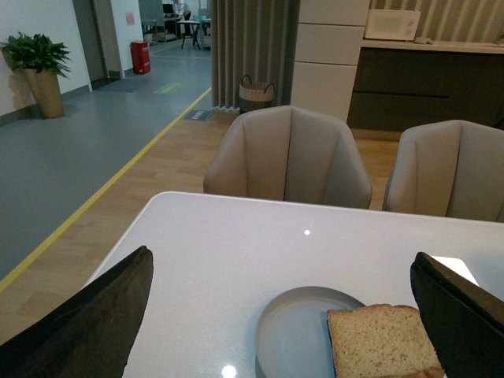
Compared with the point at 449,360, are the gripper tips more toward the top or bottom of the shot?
Top
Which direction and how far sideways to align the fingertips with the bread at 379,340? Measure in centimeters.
Right: 16 cm
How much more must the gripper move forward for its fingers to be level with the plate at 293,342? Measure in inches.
8 in
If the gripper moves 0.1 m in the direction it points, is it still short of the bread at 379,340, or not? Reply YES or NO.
YES
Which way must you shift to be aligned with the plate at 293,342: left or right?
Right
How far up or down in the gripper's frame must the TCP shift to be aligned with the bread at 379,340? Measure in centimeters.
Down: 32 cm
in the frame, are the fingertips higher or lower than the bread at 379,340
Higher
